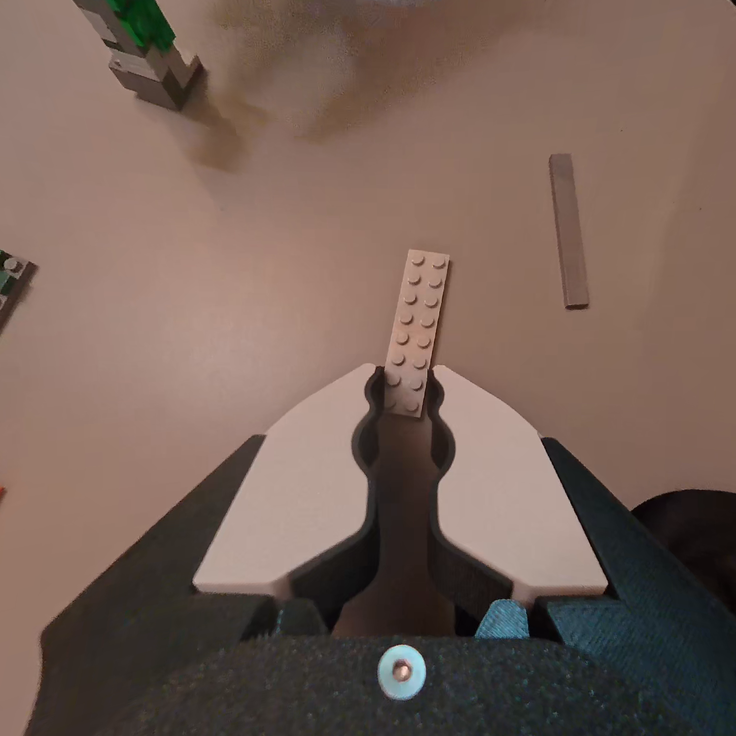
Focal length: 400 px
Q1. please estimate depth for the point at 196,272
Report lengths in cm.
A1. It's 16.9 cm away.

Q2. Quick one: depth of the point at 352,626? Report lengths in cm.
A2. About 12.9 cm from the camera.

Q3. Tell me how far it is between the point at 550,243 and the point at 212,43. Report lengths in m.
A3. Approximately 0.173 m.

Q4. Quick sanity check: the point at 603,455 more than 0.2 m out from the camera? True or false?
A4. False.

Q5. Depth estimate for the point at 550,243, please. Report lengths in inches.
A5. It's roughly 6.1 in from the lens.

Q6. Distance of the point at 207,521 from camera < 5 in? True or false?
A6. True.

